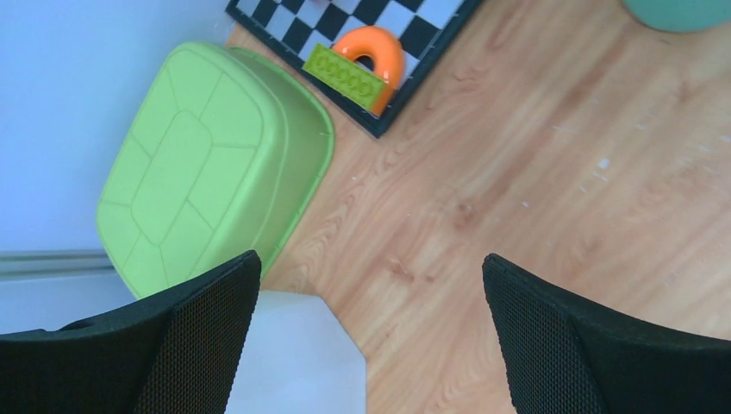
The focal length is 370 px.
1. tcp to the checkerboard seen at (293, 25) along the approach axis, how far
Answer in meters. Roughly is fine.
About 0.38 meters along the axis.
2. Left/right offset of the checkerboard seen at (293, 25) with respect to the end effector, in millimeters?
Close to 102 millimeters to the left.
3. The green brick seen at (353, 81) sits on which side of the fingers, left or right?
I'd say left.
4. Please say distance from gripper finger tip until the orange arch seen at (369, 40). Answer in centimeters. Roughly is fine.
About 30 centimeters straight-line.
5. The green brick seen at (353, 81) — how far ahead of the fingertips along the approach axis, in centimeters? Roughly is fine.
26 centimeters.
